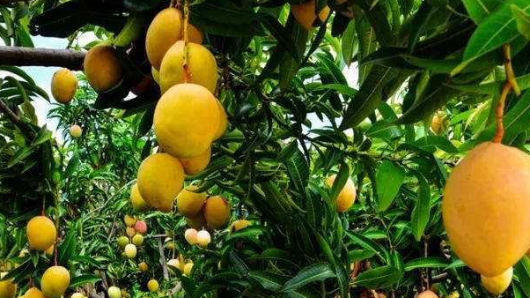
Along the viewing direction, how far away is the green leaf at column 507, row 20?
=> 52.7 cm
